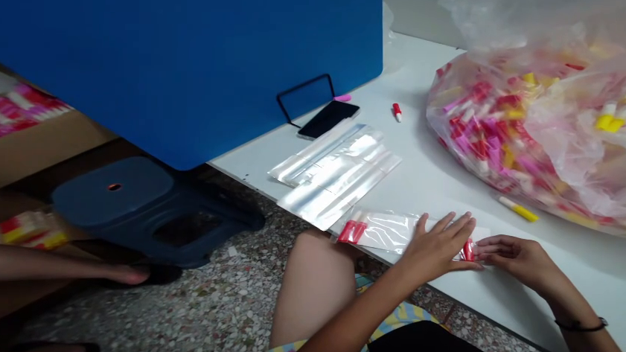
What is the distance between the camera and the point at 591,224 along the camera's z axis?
0.230m

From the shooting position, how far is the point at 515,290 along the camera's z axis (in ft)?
0.795

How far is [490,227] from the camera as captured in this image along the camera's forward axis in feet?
1.024

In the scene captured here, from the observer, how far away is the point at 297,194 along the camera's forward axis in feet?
1.343

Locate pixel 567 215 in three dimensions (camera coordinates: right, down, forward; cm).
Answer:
(38.5, 7.6, 25.6)

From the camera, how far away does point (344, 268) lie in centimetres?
37.5

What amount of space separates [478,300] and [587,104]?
0.429 metres

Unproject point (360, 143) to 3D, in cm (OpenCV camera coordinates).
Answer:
(9.2, -8.4, 46.3)

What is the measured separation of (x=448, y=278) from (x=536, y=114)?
34.1 cm

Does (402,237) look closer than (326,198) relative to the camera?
Yes

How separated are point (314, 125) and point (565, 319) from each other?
2.023 ft

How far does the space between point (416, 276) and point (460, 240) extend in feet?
0.305

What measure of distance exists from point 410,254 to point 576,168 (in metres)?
0.298

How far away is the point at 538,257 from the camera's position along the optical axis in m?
0.207

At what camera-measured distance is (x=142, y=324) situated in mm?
1027

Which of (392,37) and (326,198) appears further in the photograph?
(392,37)

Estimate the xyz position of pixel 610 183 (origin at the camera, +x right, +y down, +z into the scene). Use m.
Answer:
(0.402, 0.007, 0.215)

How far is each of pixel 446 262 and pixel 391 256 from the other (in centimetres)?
8.3

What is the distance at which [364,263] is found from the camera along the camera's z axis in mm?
431

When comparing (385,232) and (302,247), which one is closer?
(385,232)

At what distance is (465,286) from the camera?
0.269 m
